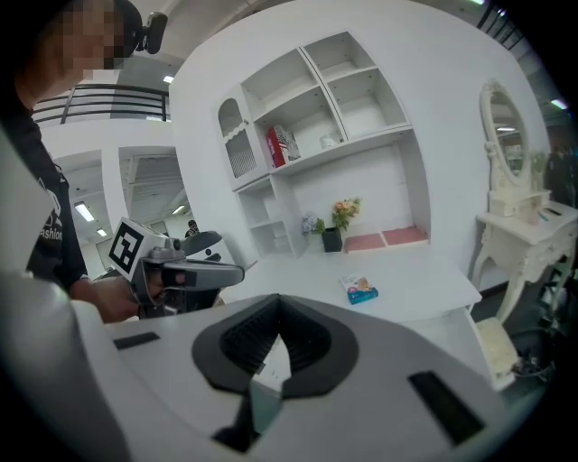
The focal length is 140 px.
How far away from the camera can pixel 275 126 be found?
2.149 feet

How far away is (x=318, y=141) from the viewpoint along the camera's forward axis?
0.736 meters

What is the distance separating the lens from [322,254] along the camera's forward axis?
75.9cm

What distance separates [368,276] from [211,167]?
58.98 inches

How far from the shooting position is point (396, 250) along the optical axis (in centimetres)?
51.6

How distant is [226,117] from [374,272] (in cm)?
121.0

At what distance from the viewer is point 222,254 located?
43.91 inches

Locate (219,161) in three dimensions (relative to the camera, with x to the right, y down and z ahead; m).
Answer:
(-0.599, -0.654, 1.115)

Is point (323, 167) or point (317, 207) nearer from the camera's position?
point (323, 167)

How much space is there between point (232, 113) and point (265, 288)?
42.42 inches

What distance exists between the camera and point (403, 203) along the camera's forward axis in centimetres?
63.0

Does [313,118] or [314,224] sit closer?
[314,224]

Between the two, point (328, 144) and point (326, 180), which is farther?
point (326, 180)

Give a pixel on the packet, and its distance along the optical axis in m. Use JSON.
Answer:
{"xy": [361, 290], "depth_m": 0.378}

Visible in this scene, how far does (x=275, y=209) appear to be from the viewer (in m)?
1.028

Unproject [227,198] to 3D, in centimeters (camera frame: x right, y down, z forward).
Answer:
(-53.1, -30.5, 121.2)

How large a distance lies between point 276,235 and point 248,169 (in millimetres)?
556

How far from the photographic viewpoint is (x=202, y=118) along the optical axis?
104.2 cm
